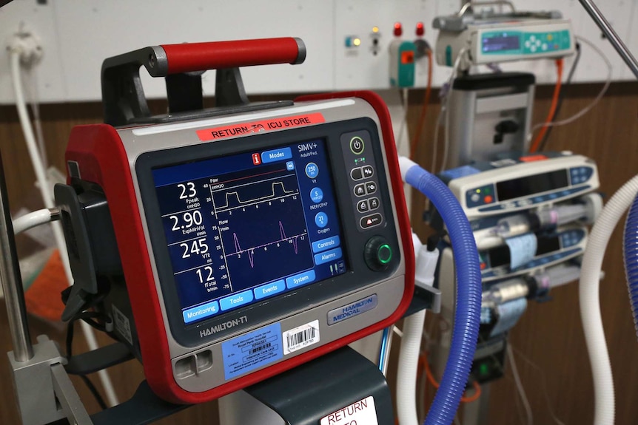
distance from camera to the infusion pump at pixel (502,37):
106.4 centimetres
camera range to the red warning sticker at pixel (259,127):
69.5 centimetres
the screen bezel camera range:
71.0 centimetres
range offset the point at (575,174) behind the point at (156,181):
47.2 centimetres
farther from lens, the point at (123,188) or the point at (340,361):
The point at (340,361)
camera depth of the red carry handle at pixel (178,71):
69.4 centimetres
